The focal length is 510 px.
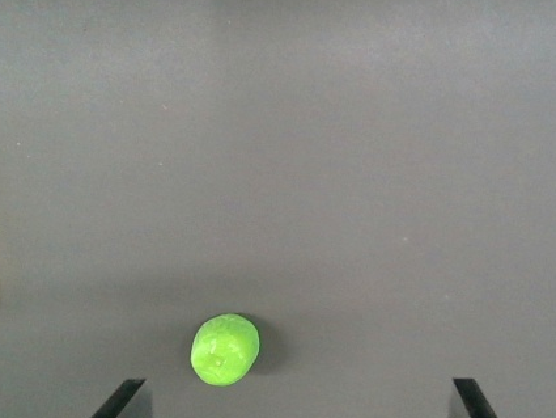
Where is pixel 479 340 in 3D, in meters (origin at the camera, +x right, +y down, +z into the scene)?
(0.243, 0.158, 0.588)

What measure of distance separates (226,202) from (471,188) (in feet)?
0.92

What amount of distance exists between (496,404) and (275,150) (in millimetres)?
412

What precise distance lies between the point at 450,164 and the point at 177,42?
330mm

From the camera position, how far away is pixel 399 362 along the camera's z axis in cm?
60.2

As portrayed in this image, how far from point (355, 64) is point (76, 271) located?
0.41 m

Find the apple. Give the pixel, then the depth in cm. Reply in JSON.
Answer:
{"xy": [225, 349], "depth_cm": 54.7}

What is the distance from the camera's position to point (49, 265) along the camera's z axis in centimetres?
62.6

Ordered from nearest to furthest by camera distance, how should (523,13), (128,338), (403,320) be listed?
(523,13), (403,320), (128,338)

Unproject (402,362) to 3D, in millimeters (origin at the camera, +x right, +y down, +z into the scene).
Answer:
(152, 187, 602)

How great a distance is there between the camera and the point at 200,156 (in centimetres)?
58.4

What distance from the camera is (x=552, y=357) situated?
22.91 inches

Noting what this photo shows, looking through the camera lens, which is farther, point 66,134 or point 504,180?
point 66,134

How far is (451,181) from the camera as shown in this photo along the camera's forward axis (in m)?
0.56

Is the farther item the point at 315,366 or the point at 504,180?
the point at 315,366

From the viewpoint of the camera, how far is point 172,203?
0.60 metres

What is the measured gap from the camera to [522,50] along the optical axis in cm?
52.7

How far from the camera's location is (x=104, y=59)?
576 millimetres
